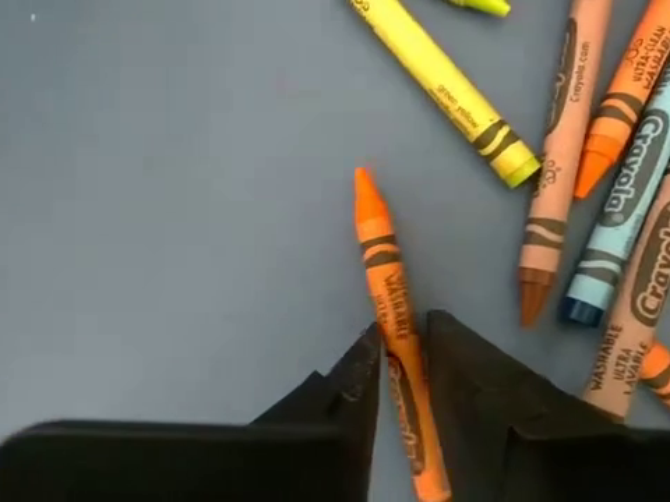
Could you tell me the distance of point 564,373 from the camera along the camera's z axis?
10.4cm

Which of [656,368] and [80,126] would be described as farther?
[80,126]

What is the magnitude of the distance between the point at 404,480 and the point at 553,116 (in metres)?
0.094

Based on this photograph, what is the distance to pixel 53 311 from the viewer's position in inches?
4.79

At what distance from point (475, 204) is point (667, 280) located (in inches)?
1.72

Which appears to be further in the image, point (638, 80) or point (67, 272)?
point (67, 272)

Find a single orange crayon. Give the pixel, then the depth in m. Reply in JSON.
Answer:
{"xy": [388, 301], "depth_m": 0.103}

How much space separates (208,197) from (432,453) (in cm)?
8.2

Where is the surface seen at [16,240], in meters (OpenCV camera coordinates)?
(-0.086, -0.003, 0.124)

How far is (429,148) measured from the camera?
110 mm

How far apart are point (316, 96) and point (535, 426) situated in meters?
0.090

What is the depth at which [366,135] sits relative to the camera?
4.43 inches

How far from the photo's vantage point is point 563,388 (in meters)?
0.104

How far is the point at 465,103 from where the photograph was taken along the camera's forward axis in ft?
0.340

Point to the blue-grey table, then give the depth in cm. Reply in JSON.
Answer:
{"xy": [106, 209], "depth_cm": 12.1}

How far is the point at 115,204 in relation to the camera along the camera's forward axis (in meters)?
0.120

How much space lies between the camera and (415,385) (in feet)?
0.333

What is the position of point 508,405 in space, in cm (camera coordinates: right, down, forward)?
(2.5, 2.2, 6.3)
